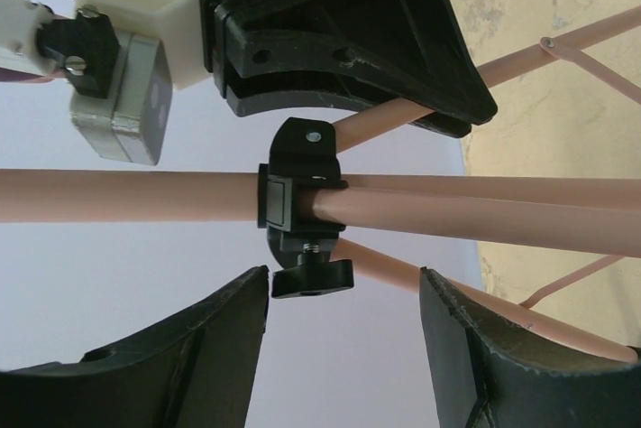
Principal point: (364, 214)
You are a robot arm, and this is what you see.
How is the black clamp knob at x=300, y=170 positioned relative to the gripper's fingertips? Answer with x, y, z in inches, where the camera axes are x right, y down, z forward.
(-0.5, -1.5, -0.7)

